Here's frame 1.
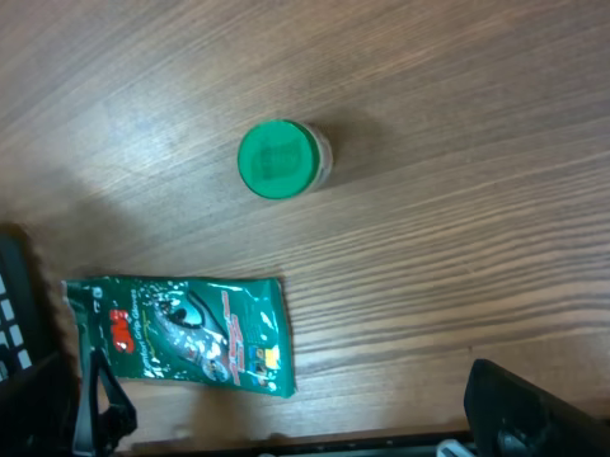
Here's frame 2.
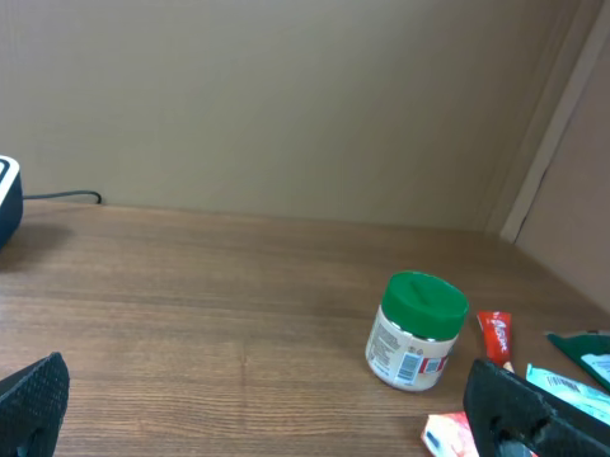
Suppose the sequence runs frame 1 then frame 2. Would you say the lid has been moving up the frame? no
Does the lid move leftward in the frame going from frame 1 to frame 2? no
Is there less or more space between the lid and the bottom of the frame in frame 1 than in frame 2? more
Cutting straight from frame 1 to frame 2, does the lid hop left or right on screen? right
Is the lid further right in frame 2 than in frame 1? yes
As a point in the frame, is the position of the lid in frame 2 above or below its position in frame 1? below
